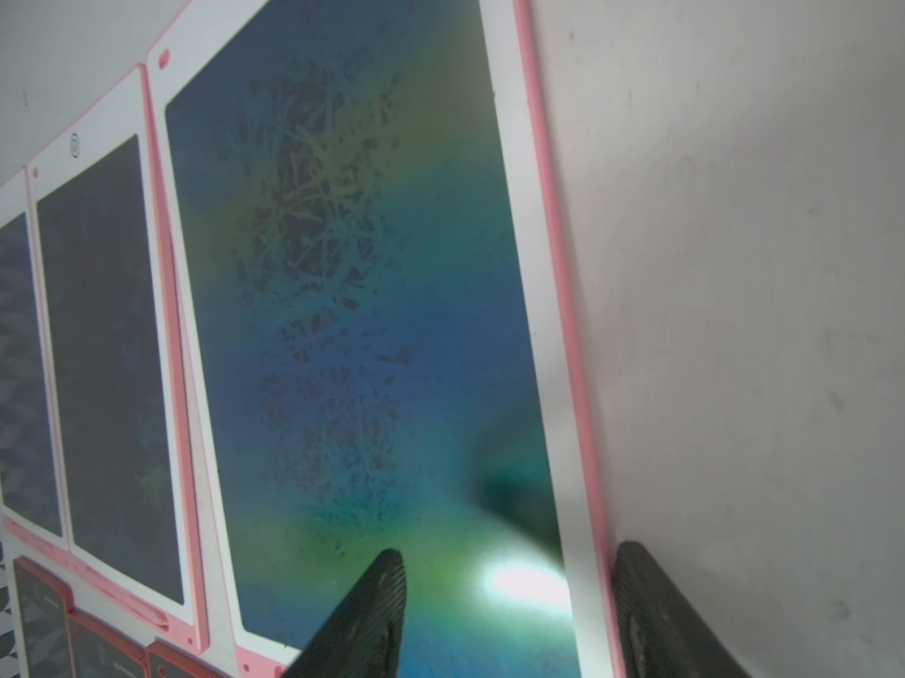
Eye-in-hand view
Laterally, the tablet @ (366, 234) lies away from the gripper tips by 35 mm left.
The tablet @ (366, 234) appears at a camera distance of 122 mm.
